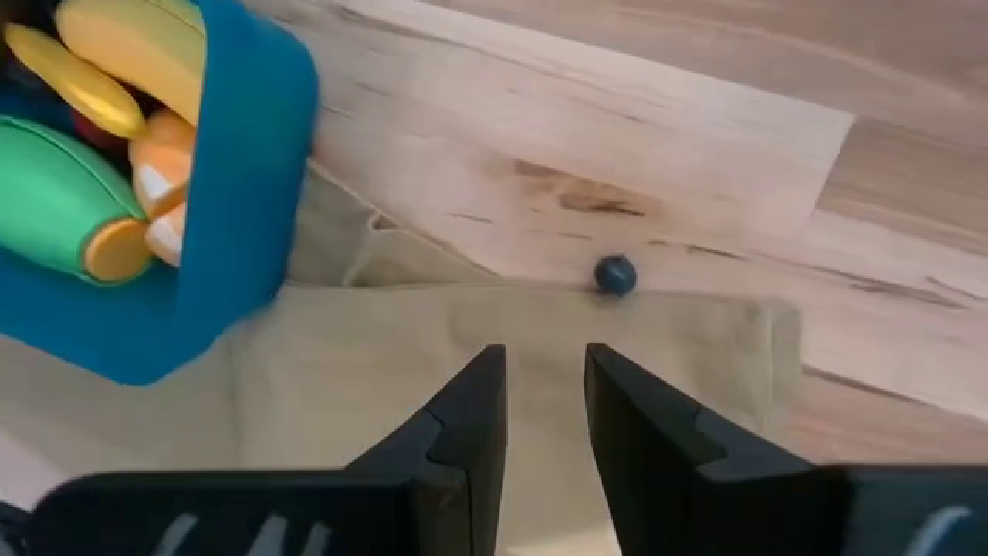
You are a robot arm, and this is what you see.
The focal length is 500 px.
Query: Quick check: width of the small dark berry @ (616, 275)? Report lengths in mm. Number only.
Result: 16
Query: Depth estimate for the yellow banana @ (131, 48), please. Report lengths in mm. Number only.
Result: 167
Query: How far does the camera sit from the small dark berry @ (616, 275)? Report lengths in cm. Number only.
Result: 18.2
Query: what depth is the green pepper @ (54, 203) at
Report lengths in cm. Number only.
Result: 17.9
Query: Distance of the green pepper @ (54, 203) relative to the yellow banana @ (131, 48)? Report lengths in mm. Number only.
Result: 63
